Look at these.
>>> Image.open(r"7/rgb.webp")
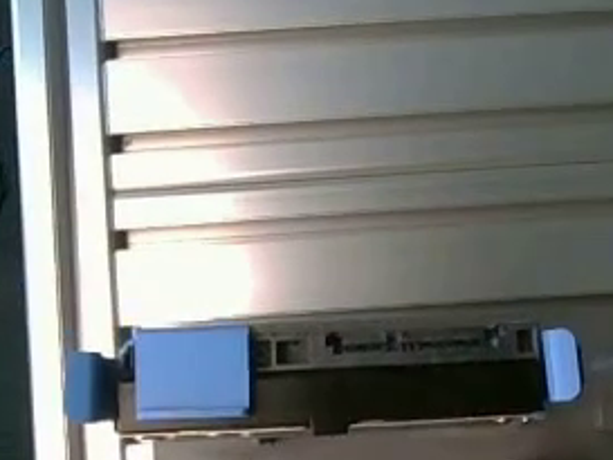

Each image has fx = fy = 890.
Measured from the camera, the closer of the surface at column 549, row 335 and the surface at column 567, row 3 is the surface at column 549, row 335.
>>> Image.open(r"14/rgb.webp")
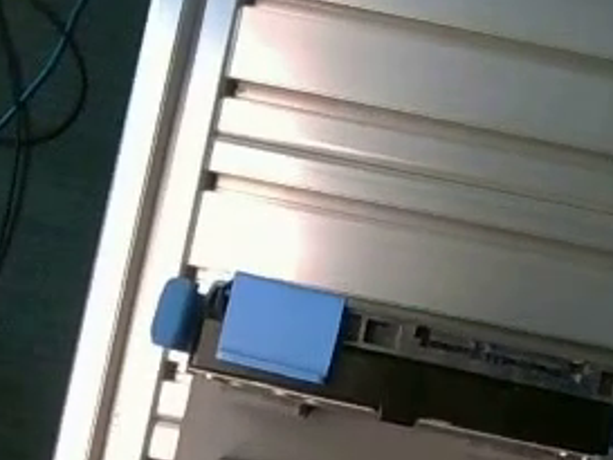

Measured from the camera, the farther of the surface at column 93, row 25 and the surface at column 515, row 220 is the surface at column 93, row 25.
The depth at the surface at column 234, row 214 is 0.375m.
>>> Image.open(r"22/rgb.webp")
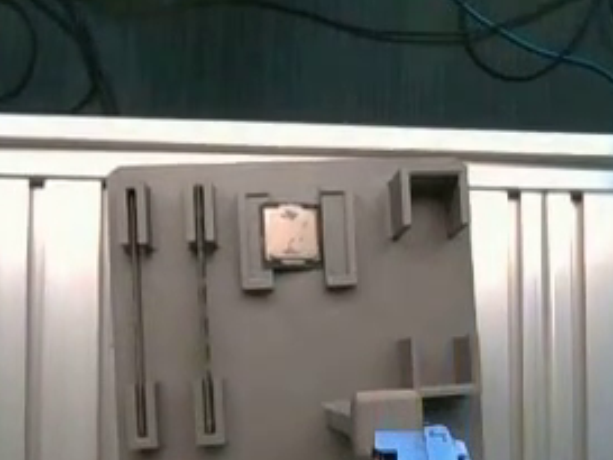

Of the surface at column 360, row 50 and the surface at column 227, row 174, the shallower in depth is the surface at column 227, row 174.
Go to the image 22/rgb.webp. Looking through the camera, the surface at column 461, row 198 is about 0.504m away.
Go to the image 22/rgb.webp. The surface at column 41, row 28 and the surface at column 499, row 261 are 1.080m apart.
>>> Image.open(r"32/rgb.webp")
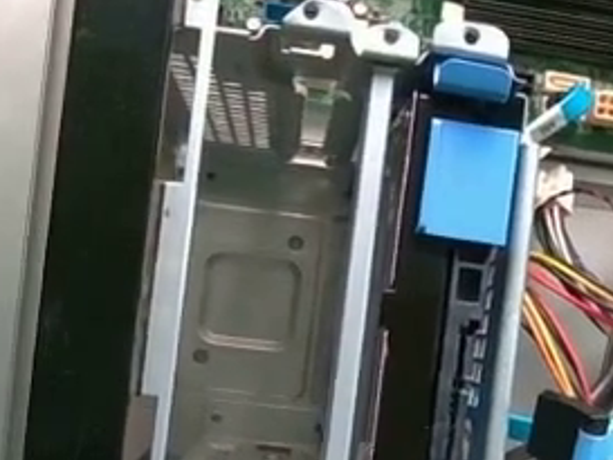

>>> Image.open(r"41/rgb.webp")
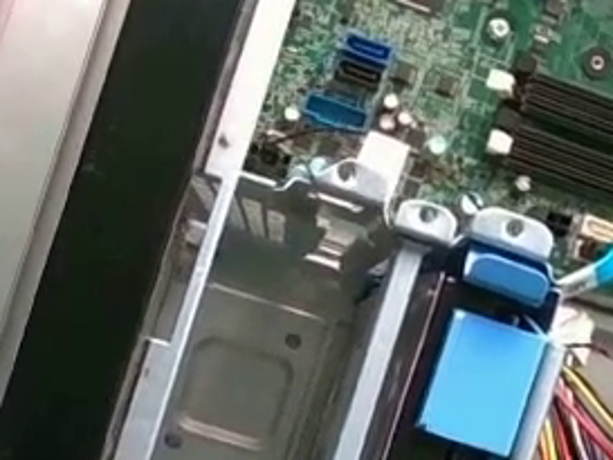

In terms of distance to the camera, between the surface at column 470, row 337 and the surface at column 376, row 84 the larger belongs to the surface at column 376, row 84.
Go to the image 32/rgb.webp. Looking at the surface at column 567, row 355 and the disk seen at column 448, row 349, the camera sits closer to the disk seen at column 448, row 349.
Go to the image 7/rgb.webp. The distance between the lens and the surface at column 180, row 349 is 0.204m.
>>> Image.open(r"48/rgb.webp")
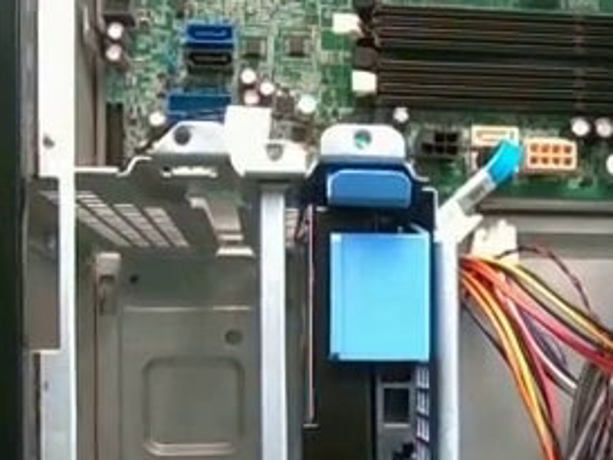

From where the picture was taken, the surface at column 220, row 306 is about 0.335m away.
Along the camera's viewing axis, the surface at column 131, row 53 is 0.331m out.
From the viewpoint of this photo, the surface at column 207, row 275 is 0.336m away.
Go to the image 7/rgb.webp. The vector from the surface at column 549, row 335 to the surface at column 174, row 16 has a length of 0.251m.
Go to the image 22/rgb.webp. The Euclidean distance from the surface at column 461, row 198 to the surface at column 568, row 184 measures 0.086m.
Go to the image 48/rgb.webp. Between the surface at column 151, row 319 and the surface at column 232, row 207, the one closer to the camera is the surface at column 232, row 207.
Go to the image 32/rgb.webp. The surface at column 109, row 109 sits 0.184m from the camera.
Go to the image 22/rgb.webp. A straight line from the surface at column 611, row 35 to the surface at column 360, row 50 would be 0.425m long.
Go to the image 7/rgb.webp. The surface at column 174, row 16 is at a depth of 0.391m.
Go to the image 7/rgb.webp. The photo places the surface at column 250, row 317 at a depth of 0.367m.
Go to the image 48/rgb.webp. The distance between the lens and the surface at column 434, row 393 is 0.189m.
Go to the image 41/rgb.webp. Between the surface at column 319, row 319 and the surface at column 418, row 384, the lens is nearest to the surface at column 418, row 384.
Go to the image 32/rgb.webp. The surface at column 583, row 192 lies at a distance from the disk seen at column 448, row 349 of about 0.179m.
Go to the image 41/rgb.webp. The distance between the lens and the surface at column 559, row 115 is 0.324m.
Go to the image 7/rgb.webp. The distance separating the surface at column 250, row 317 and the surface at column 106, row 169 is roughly 0.085m.
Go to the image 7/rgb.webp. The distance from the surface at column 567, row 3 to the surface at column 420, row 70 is 0.068m.
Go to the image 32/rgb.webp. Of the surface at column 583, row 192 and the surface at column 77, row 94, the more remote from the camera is the surface at column 583, row 192.
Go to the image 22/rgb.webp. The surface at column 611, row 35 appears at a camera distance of 1.487m.
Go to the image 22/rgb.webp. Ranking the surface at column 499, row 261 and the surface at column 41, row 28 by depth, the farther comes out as the surface at column 41, row 28.
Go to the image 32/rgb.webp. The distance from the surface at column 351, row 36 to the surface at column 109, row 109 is 0.057m.
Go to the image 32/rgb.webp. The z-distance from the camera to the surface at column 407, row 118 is 0.208m.
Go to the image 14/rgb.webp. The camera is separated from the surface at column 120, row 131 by 1.250m.
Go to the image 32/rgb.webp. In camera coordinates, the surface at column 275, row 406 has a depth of 0.349m.
